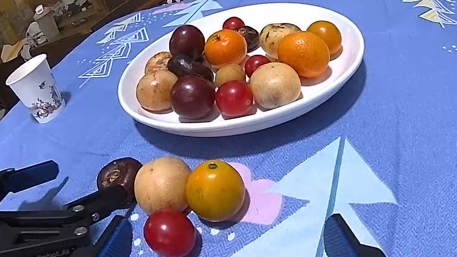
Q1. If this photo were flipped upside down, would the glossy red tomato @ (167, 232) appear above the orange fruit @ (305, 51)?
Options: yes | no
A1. yes

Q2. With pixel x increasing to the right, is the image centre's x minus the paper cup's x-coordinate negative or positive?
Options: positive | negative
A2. positive

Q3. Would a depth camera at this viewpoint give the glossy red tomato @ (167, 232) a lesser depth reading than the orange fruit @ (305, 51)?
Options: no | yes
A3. yes

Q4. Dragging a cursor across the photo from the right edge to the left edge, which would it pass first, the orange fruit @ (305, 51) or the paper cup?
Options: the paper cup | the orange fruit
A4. the orange fruit

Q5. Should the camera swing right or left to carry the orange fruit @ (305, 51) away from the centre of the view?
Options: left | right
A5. left

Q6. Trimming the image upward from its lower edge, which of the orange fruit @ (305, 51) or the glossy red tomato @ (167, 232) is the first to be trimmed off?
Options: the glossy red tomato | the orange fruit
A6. the glossy red tomato

